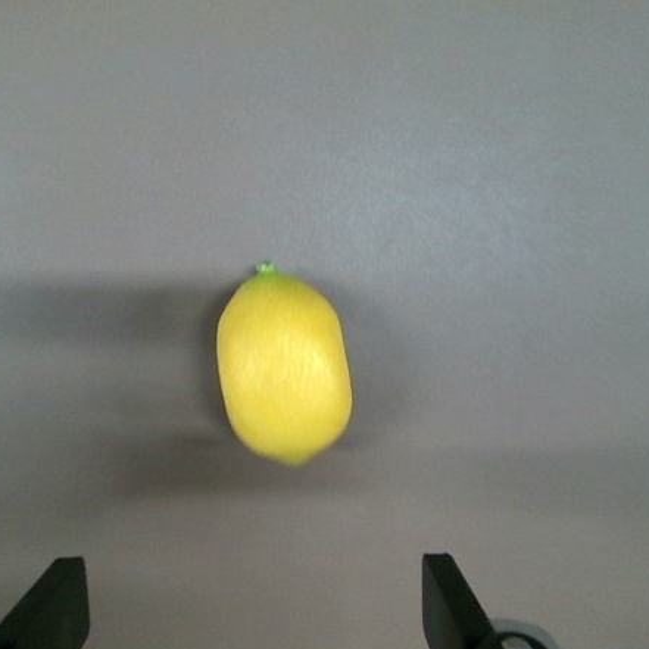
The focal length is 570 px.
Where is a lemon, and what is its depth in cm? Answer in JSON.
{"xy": [281, 346], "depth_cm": 24.6}
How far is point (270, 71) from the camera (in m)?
0.270
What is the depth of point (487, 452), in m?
0.302
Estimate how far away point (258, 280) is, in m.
0.270
